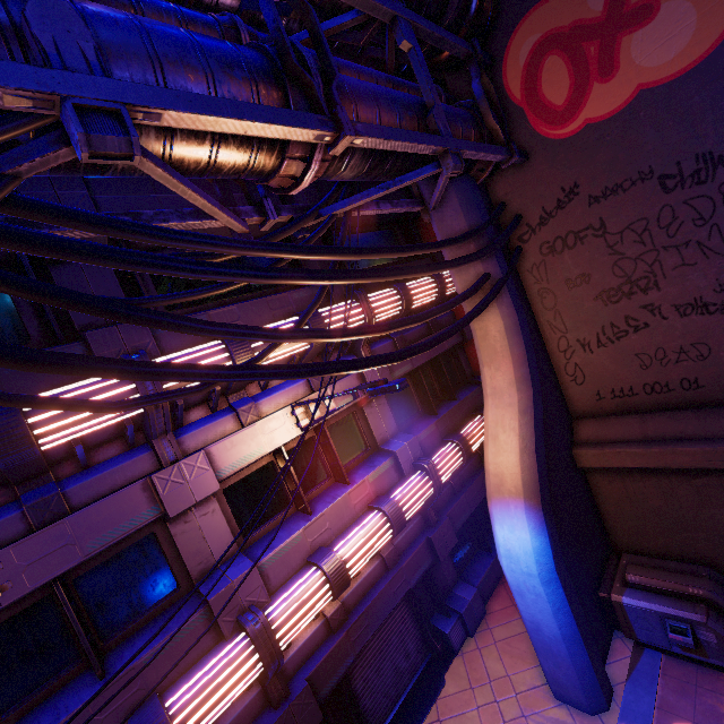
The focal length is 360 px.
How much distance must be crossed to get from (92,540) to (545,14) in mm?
12214

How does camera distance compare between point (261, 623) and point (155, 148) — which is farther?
point (261, 623)

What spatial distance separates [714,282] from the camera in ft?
22.2

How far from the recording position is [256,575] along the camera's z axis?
6.44 metres

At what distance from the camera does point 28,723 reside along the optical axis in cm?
473

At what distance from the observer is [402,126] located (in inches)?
222

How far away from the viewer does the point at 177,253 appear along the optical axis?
170 inches

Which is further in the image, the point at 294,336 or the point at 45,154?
the point at 294,336

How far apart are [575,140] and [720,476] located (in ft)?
24.4

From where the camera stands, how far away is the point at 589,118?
7195 millimetres

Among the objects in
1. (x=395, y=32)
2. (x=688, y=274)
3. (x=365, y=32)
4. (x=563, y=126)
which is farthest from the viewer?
(x=563, y=126)

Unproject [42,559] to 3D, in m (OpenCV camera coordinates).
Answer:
(-4.30, 2.65, 4.87)

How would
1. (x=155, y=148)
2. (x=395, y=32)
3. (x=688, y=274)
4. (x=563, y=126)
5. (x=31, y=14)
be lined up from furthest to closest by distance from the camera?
(x=563, y=126)
(x=688, y=274)
(x=395, y=32)
(x=155, y=148)
(x=31, y=14)

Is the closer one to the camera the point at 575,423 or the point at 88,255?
the point at 88,255

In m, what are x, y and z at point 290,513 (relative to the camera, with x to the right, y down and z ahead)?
(-1.54, 3.25, 7.78)

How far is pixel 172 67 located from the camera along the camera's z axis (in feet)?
10.8

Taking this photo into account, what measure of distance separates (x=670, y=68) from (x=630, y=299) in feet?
13.2

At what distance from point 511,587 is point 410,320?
5.92m

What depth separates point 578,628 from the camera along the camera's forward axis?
6.89 meters

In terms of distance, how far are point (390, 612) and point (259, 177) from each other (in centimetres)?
975

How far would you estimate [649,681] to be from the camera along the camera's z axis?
23.5 feet

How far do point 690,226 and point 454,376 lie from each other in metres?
7.44

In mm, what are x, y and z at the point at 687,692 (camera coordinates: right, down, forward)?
(6114, 6220, 6805)
